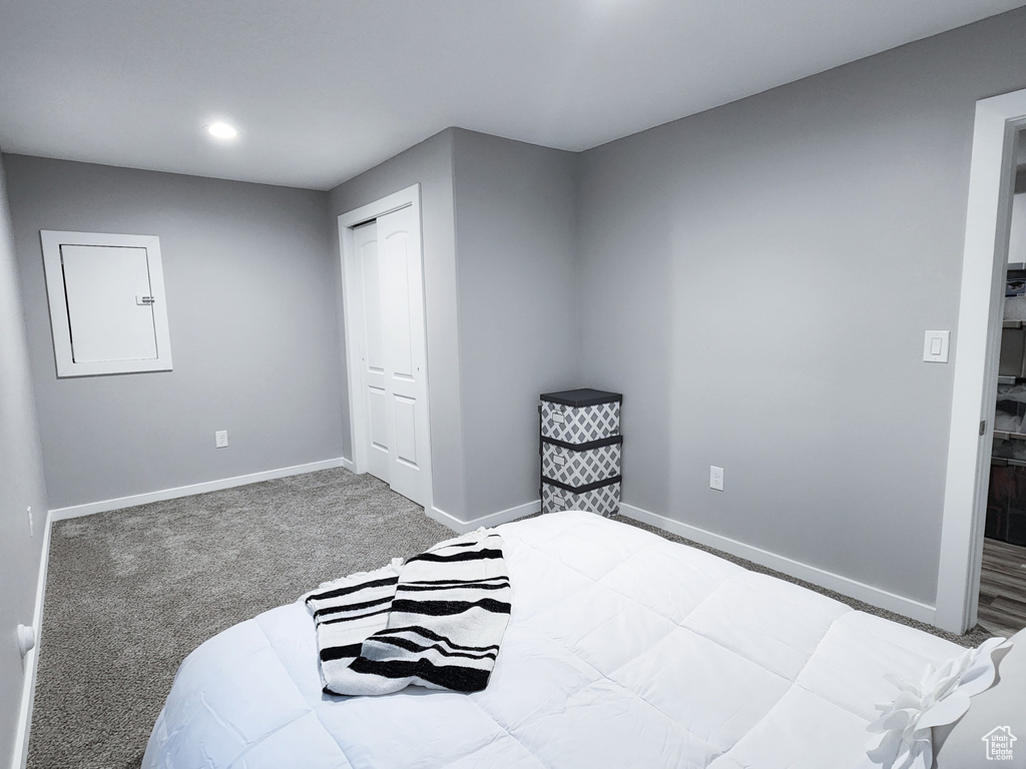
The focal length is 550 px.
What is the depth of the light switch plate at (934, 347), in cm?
220.7
